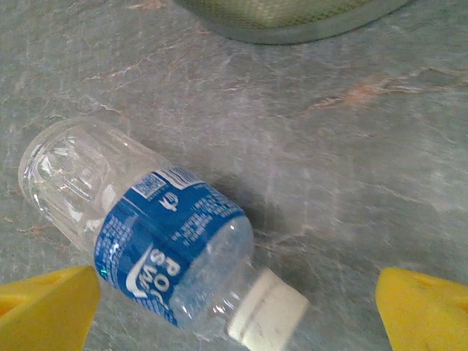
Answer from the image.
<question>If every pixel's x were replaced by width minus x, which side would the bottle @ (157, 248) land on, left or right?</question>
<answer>right</answer>
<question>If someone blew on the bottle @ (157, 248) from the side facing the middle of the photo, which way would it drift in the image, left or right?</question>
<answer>left</answer>
